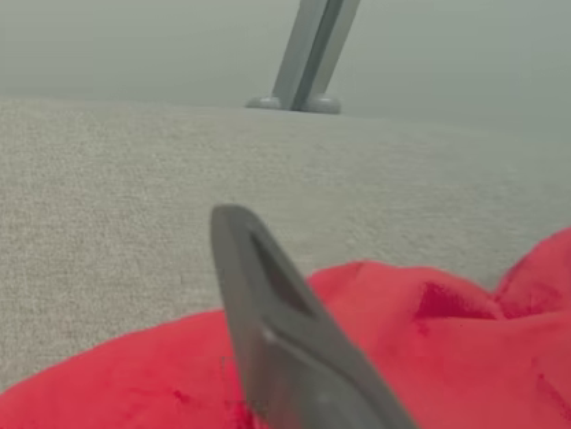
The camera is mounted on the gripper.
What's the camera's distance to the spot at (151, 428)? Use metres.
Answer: 0.18 m.
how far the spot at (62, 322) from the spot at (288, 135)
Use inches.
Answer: 8 in.
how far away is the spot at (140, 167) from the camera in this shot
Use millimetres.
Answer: 316 mm.
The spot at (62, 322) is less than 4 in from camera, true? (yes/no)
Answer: No.
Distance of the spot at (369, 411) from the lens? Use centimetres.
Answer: 7 cm.
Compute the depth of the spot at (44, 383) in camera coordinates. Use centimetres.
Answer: 18 cm.
